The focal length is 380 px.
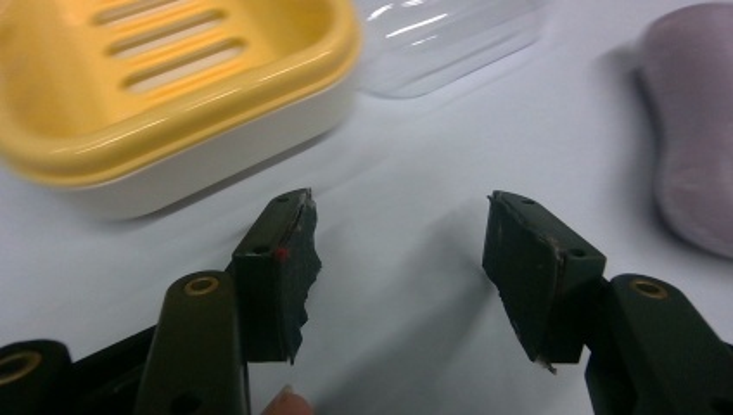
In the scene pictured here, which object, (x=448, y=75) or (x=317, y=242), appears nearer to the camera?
(x=317, y=242)

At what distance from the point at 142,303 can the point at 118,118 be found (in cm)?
5.7

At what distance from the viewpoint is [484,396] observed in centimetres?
9.7

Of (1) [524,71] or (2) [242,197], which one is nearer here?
(2) [242,197]

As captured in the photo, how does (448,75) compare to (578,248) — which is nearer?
(578,248)

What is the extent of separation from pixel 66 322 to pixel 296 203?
0.240 feet

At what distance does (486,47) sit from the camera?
151 mm

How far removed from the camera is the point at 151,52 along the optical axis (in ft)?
0.419

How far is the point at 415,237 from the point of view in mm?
115

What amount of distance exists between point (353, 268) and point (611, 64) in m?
0.134

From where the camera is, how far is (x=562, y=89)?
5.65 inches

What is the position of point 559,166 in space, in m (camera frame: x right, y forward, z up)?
(0.066, 0.128, 0.014)

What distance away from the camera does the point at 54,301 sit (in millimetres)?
102

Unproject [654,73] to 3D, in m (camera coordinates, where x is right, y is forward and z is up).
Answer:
(0.100, 0.130, 0.047)

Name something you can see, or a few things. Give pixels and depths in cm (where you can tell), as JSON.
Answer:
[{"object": "white mat", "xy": [407, 173], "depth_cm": 12.4}, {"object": "purple soap", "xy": [690, 130], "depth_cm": 11.1}, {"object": "clear lid", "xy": [441, 44]}, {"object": "yellow dish", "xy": [173, 95]}]

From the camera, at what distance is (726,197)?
0.313 ft

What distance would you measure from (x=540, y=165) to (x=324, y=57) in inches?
3.20

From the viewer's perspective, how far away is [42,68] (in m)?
0.108
